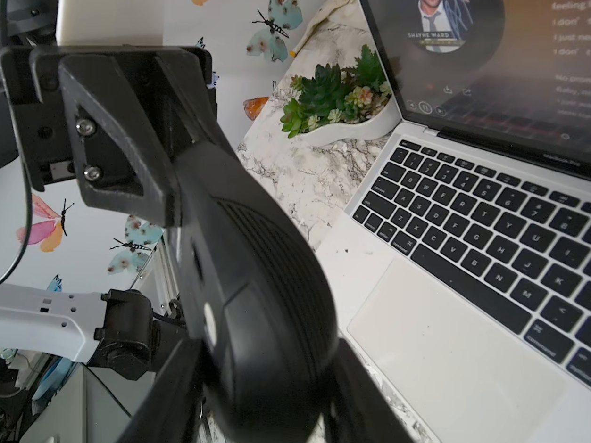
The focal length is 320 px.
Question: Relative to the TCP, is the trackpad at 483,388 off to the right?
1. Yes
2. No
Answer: 1.

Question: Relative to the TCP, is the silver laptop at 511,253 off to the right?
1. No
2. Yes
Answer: 2.

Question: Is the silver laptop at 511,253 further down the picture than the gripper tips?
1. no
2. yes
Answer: 1.

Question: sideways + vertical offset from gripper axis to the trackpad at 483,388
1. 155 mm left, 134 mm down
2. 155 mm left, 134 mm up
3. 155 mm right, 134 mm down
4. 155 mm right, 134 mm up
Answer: 3.

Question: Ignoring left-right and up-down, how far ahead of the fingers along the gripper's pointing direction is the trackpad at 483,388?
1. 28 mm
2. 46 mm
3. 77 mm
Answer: 3.

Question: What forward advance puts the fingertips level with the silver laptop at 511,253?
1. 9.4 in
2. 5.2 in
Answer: 2.

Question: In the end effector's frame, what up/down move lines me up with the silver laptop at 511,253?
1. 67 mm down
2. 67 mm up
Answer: 1.

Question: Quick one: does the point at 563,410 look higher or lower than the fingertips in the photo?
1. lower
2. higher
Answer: 1.

